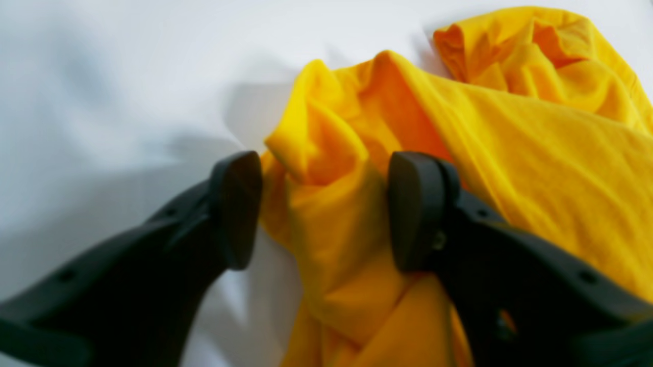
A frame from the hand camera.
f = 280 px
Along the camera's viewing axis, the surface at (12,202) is 9cm out.
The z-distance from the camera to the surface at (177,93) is 12cm.
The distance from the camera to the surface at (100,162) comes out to 10cm.
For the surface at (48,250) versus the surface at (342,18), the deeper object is the surface at (342,18).
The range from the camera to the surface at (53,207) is 10cm.
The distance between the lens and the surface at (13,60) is 10cm.
